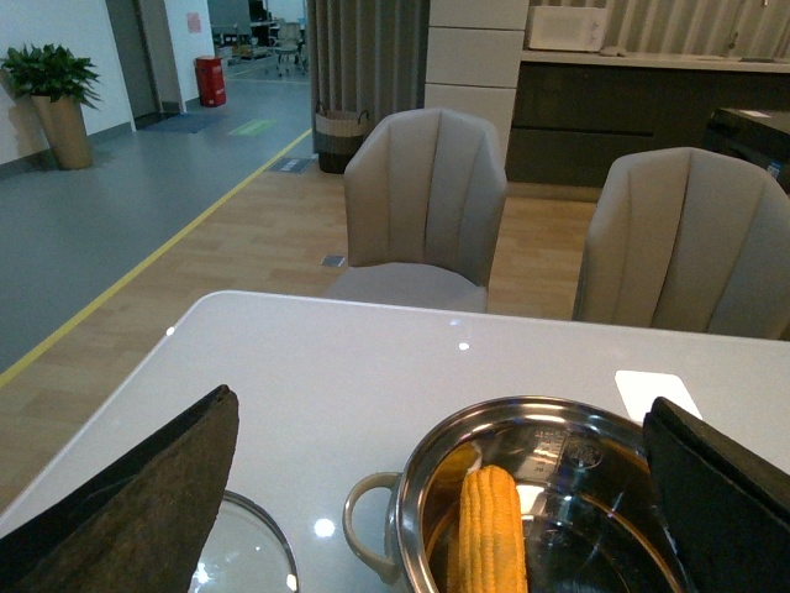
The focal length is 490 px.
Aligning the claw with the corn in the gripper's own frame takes 2.3 inches right and 9.5 inches down.
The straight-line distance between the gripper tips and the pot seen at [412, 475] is 10.6 inches.
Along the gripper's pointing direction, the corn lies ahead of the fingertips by 5.4 inches.
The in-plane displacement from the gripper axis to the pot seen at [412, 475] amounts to 0.2 inches right and 8.3 inches down.
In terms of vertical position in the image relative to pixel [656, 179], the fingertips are further down.
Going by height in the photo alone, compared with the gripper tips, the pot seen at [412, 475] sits lower.
